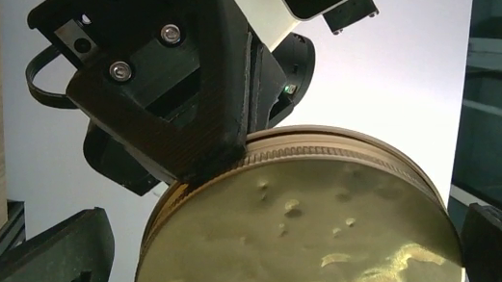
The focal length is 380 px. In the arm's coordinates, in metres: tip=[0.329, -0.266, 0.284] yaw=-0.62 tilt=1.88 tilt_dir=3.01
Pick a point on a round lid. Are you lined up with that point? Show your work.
Round lid: at (326, 225)
Spot straight below the gripper: (198, 240)
Error right in the picture ≈ 0.012 m
Error up in the picture ≈ -0.004 m
Picture right, in the arm's axes = (cos(yaw), sin(yaw)) = (cos(-0.62), sin(-0.62)) = (0.814, -0.581)
Picture up, in the arm's axes = (-sin(yaw), cos(yaw)) = (0.581, 0.814)
Move = error right · picture right + error up · picture up = 0.012 · (0.814, -0.581) + (-0.004) · (0.581, 0.814) = (0.007, -0.010) m
Target = tip + move = (0.329, -0.266) + (0.007, -0.010) = (0.336, -0.276) m
Distance to move = √(0.007² + (-0.010)²) = 0.012 m
Lined up (within 0.02 m)? 0.012 < 0.02, so yes
